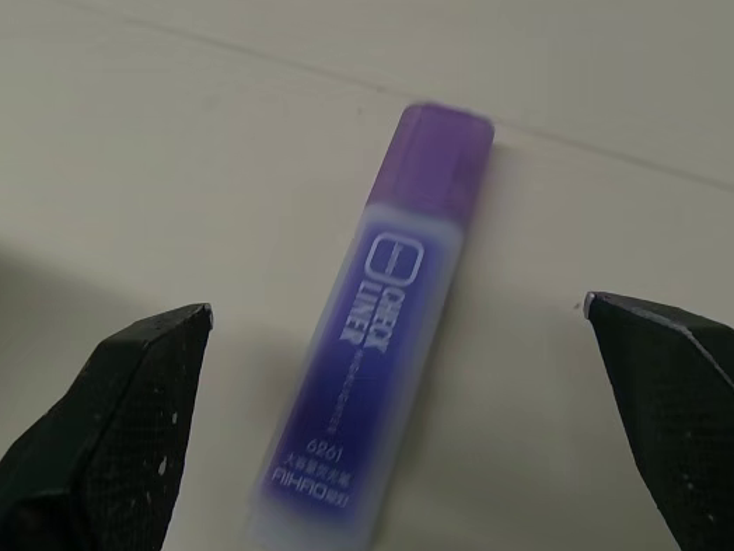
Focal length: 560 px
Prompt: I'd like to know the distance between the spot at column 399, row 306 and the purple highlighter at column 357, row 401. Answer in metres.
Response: around 0.023 m

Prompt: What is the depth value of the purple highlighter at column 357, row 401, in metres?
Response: around 0.117 m

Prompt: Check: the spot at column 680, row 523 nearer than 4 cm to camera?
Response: no

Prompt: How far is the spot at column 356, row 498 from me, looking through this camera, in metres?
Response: around 0.110 m

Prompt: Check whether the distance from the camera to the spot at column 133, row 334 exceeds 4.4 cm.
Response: yes

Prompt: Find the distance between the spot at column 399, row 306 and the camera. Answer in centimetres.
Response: around 12.5 cm

